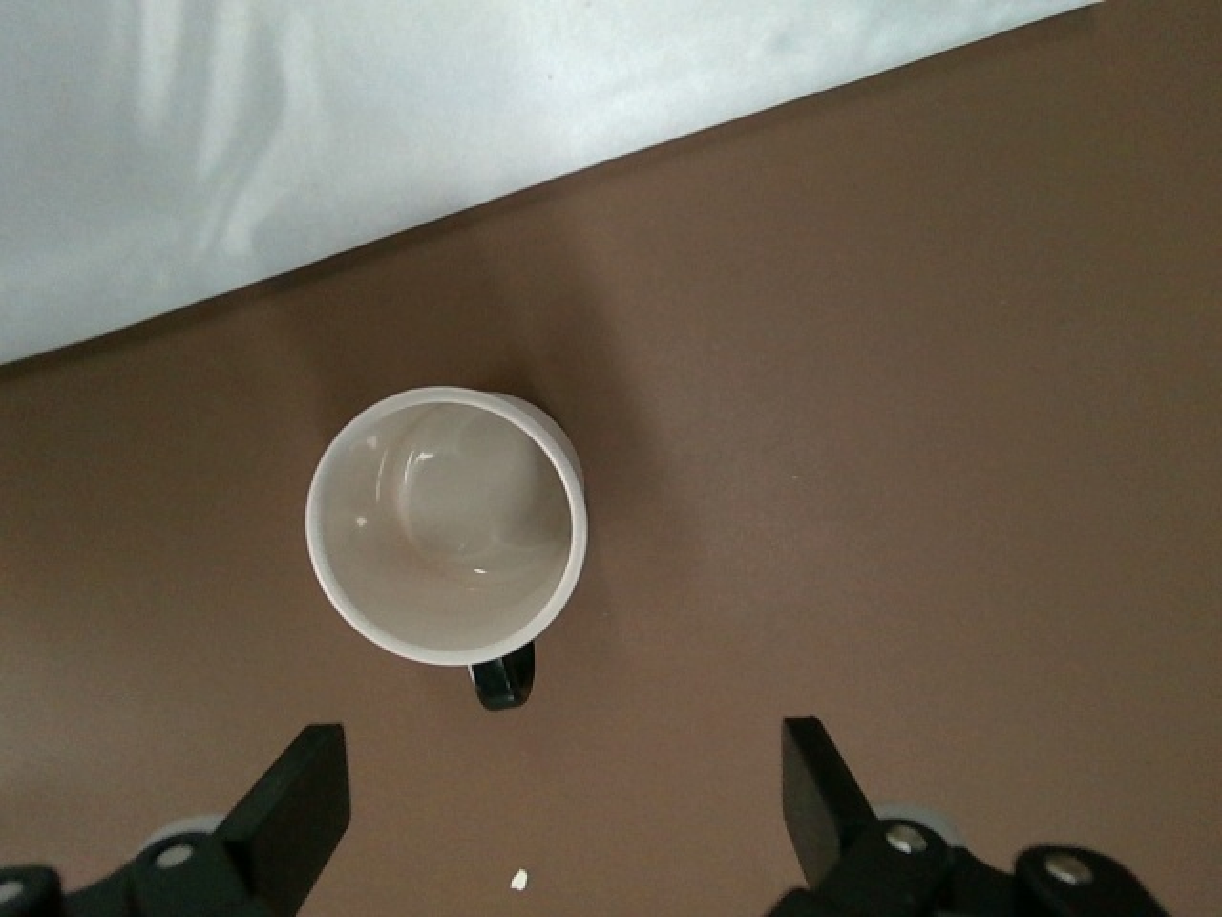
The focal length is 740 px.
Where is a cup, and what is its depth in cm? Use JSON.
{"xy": [447, 526], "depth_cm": 33.2}
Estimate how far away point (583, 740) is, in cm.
34.6
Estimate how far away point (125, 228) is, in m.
0.32
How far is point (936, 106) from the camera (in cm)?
31.2
